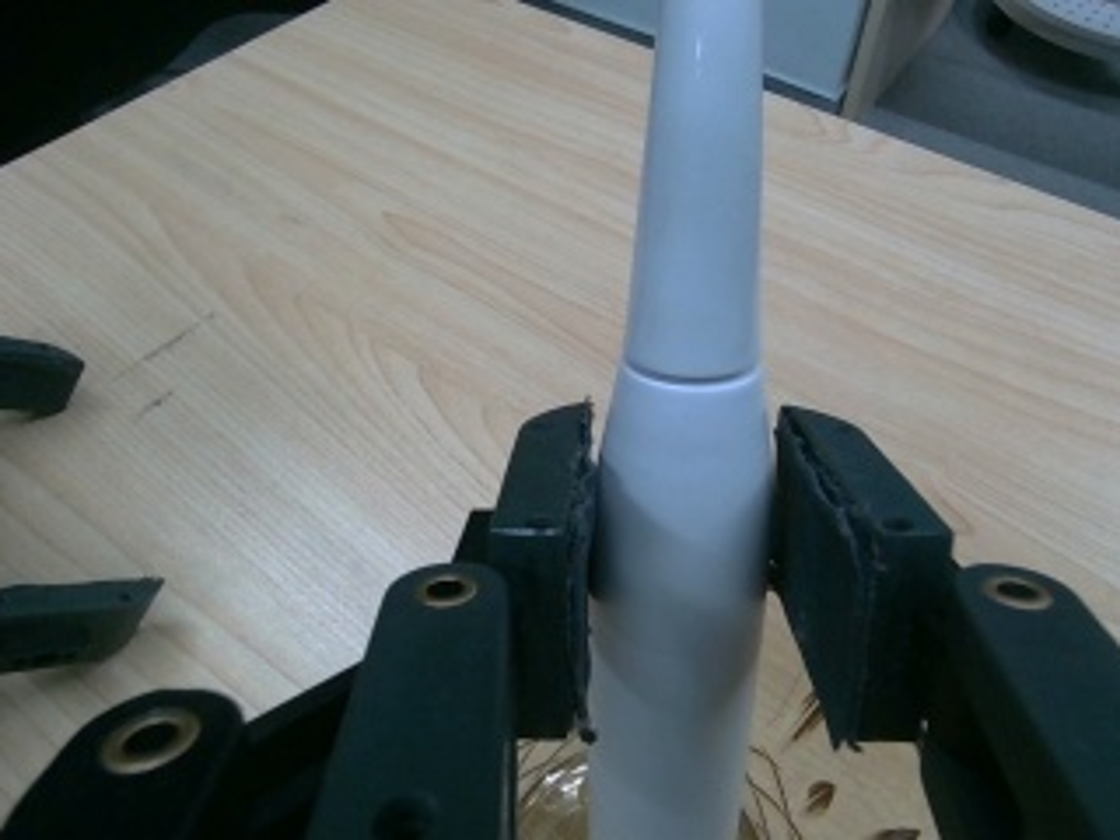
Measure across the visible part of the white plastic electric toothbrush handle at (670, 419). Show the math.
Real size ≈ 1.9 cm
Edge pixels: (607, 415), (767, 426)
Apparent size = √((767 - 607)² + (426 - 415)²) = 160 px
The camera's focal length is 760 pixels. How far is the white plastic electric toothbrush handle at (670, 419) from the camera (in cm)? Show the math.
Distance from the camera = focal length · real size / apparent size = 760 · 1.9 / 160 = 9.0 cm
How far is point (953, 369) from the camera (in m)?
0.276
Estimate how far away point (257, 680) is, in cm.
20.8
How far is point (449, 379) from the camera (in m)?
0.268
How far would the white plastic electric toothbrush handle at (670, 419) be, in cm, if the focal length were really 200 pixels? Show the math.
Distance from the camera = focal length · real size / apparent size = 200 · 1.9 / 160 = 2.4 cm
